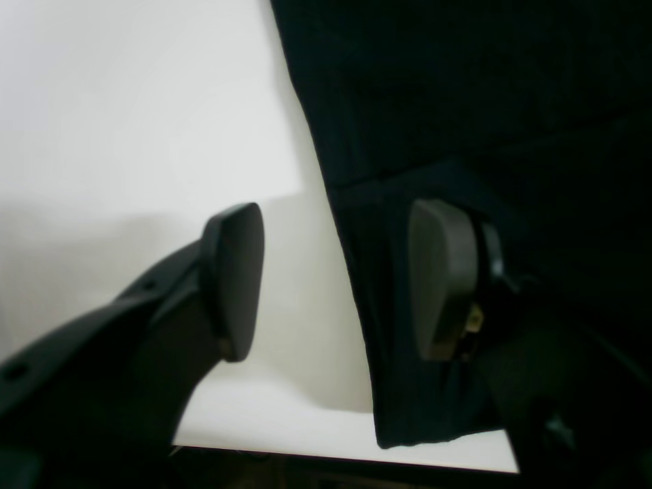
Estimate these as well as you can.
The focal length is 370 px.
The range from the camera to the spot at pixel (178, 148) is 194 mm.
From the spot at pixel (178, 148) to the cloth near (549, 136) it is 170 mm.
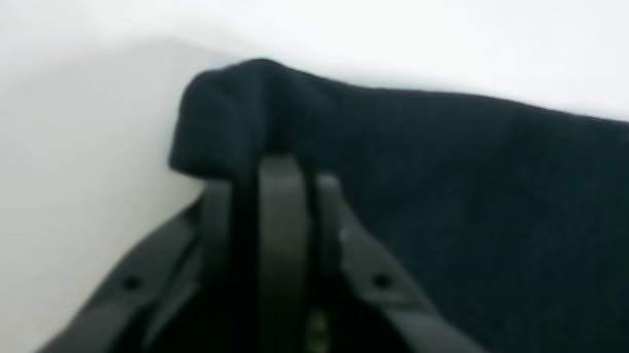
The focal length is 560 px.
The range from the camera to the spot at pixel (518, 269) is 133 mm.
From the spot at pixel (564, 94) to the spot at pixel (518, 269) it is 42 mm.
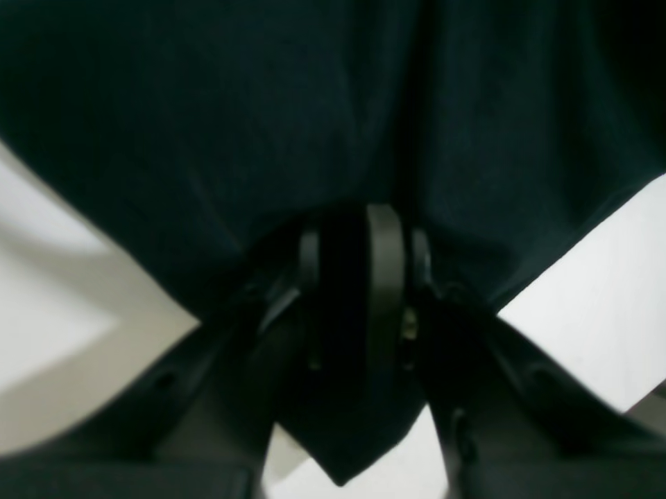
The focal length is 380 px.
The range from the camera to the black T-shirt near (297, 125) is 108 mm.
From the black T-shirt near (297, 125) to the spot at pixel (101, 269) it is 70 mm.
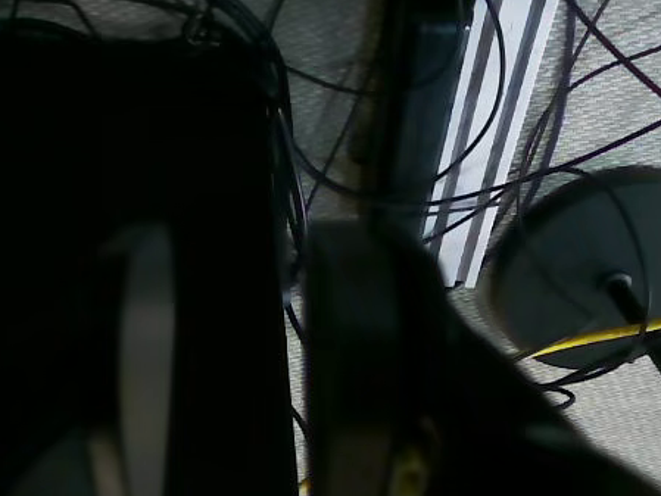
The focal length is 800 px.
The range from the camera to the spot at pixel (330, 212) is 699 mm.
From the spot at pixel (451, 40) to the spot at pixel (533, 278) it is 261 mm.
